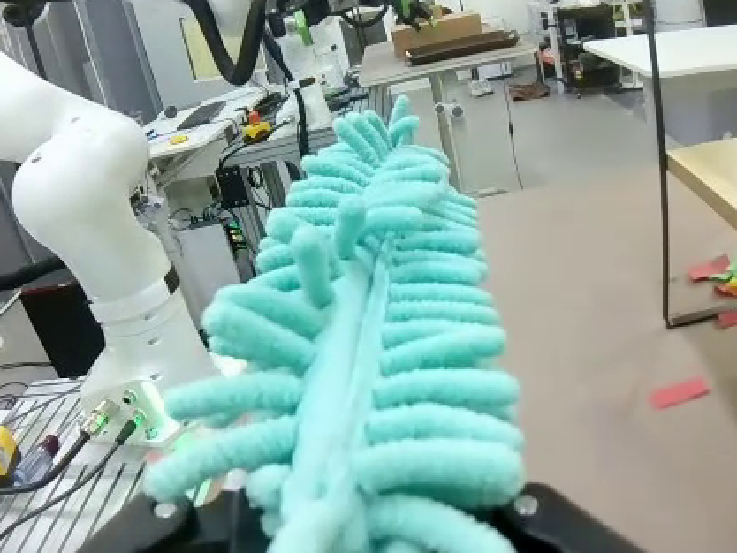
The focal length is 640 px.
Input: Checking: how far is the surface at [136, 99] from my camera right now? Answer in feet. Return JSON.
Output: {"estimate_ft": 18.2}
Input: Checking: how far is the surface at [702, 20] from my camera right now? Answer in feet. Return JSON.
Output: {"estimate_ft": 14.7}
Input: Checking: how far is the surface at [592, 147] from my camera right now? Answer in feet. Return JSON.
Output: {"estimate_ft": 11.9}
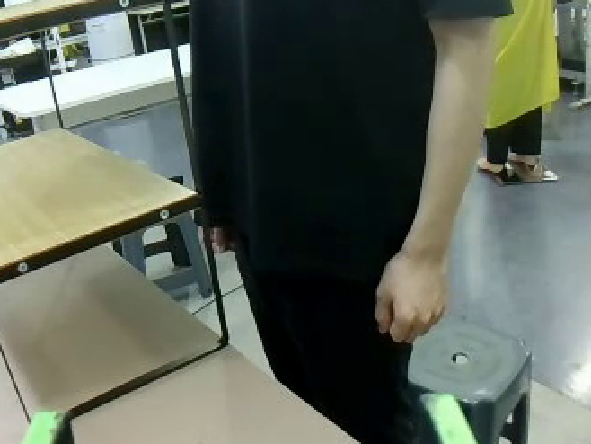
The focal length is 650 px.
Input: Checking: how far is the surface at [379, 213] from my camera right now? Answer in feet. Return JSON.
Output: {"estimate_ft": 2.3}
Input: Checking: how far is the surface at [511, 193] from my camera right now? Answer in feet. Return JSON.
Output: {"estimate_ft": 9.2}
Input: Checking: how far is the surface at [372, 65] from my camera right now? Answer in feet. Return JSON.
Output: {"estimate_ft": 2.1}
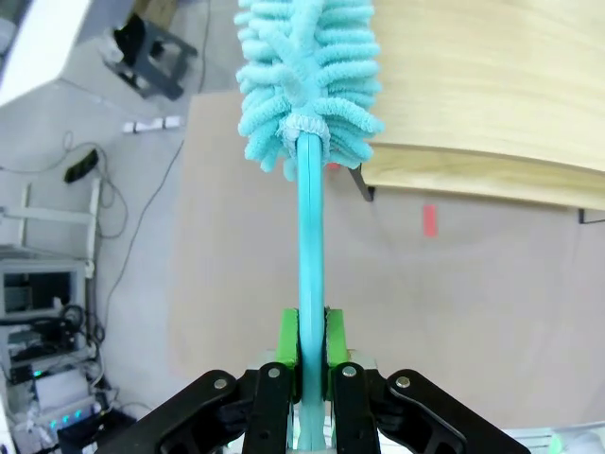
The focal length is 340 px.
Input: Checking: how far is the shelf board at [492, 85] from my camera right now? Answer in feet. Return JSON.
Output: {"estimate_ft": 0.7}
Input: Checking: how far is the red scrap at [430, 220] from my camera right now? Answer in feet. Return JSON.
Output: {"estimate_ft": 1.8}
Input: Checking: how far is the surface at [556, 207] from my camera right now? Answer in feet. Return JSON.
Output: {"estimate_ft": 1.6}
